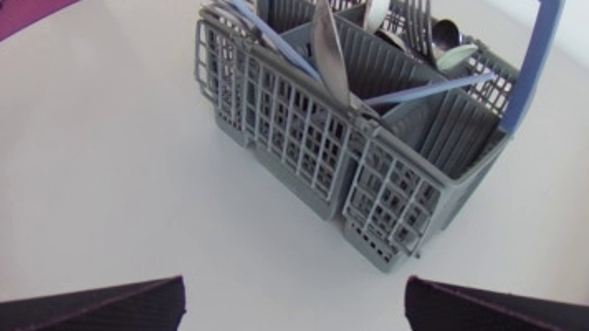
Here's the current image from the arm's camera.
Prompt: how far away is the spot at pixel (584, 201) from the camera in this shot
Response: The camera is 12.7 in from the spot at pixel (584, 201).

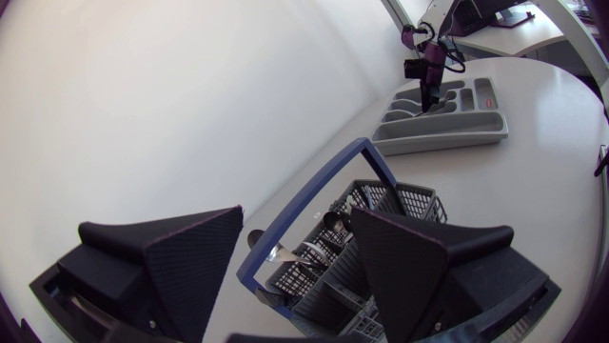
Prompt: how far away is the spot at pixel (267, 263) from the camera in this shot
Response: The camera is 18.9 in from the spot at pixel (267, 263).

